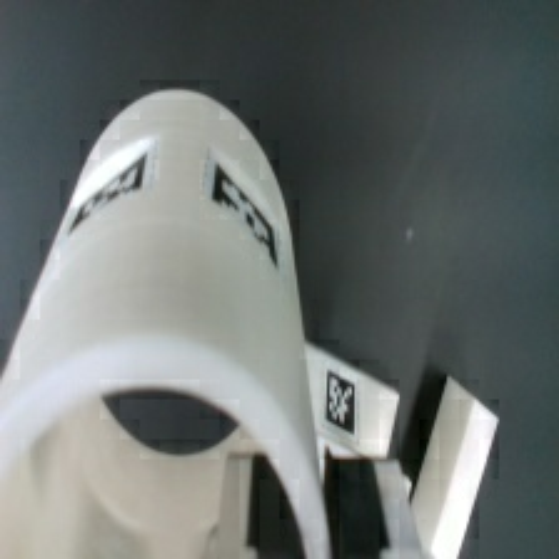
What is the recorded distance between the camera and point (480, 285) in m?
0.283

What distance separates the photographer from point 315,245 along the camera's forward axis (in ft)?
0.851

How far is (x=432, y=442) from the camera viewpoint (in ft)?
0.922

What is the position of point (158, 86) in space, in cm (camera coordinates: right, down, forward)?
(-7.4, -6.3, 23.4)

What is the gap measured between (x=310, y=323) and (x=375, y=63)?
0.342 ft

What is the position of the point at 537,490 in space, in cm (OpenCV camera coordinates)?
(19.9, 9.5, 30.8)

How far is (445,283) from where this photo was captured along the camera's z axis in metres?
0.278

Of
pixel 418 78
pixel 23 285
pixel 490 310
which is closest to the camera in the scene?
pixel 23 285

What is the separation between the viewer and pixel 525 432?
30.1 centimetres

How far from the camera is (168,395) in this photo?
0.819ft

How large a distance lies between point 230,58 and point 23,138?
12.0cm

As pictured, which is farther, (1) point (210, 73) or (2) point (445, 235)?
(2) point (445, 235)

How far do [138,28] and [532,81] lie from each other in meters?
0.263

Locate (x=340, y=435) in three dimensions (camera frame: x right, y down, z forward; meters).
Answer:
(0.036, 0.057, 0.250)

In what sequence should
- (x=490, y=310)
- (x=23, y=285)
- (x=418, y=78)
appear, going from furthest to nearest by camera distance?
(x=490, y=310), (x=418, y=78), (x=23, y=285)

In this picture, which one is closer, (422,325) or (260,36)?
(260,36)

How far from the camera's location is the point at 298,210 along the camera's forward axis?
0.255 metres

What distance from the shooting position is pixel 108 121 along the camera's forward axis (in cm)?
23.0

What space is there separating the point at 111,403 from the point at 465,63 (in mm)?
262

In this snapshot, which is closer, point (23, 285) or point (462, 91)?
point (23, 285)

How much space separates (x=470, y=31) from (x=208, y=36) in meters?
0.173

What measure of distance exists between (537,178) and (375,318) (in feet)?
0.435

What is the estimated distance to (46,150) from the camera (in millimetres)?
226
